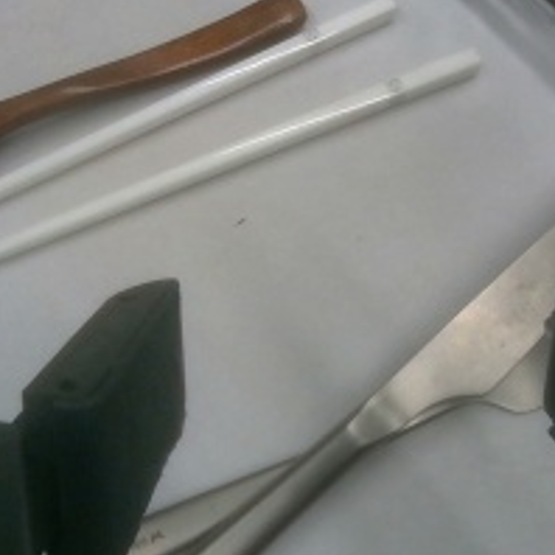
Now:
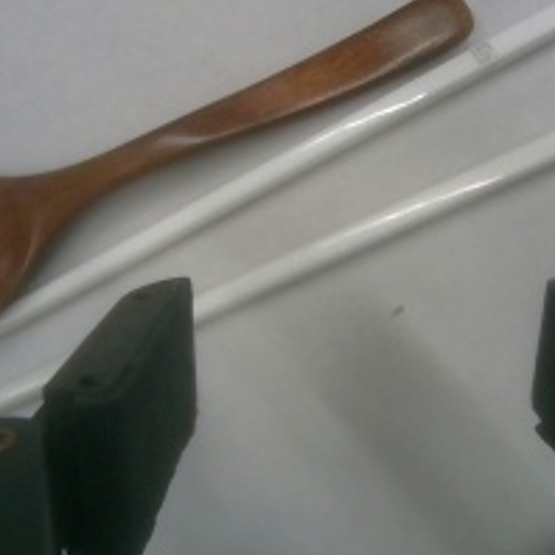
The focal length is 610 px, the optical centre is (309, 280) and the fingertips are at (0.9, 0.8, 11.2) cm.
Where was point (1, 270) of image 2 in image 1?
out of view
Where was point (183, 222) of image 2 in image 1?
[74, 153]
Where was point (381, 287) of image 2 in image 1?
[226, 204]
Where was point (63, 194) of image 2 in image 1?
out of view
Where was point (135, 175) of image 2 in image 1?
[37, 114]
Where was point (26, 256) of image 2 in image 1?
out of view
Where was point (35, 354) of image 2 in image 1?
out of view
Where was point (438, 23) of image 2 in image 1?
[279, 14]
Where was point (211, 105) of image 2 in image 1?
[101, 66]
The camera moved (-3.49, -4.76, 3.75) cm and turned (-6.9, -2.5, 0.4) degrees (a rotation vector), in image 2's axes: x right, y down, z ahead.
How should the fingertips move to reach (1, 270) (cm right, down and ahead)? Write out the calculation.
Same point in image 1: out of view, so can't triangulate
Depth by eye ≈ 13.8 cm
Right of the camera = (x - centre x) × depth / focal length = (1 - 309) × 13.8 / 610 = -7.0 cm
Down from the camera = (y - centre y) × depth / focal length = (270 - 280) × 13.8 / 610 = -0.2 cm
From the fingertips = (right, down, depth) - fingertips = (-7.0, -0.2, 13.8) - (0.9, 0.8, 11.2) = (-7.9, -1.0, 2.6) cm
Between the fingers? no
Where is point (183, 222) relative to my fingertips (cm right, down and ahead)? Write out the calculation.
Same point in image 1: (74, 153)
Lens distortion: small
Corrected for the turn = (74, 153) rotated by (6.9, 2.5, -0.4) degrees = (96, 78)
Disparity in y = 78 - 222 = -144 px
Pixels from centre = 78 - 280 = -202 px
Depth = (focal length × move down - pixels from centre × move ahead) / disparity = (610 × (-4.76) - (-202) × 3.75) / (-144) = (-2903.6 - (-757.5)) / (-144) = -2146.1 / (-144) = 14.9 cm
Right of the camera = (x - centre x) × depth / focal length = (183 - 309) × 14.9 / 610 = -3.1 cm
Down from the camera = (y - centre y) × depth / focal length = (222 - 280) × 14.9 / 610 = -1.4 cm
From the fingertips = (right, down, depth) - fingertips = (-3.1, -1.4, 14.9) - (0.9, 0.8, 11.2) = (-4.0, -2.2, 3.7) cm
Between the fingers? no
